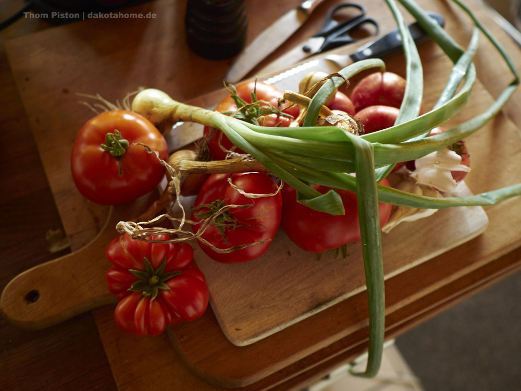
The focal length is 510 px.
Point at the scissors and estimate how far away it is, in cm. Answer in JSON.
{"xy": [331, 34], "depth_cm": 58.1}
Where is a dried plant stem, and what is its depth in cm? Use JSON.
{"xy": [221, 166], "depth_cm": 41.4}
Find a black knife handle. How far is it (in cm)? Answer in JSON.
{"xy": [393, 41], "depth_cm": 54.4}
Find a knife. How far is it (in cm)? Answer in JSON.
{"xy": [300, 70], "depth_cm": 53.6}
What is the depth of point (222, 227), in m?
0.409
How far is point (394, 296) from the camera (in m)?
0.486
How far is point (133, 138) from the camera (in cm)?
44.1
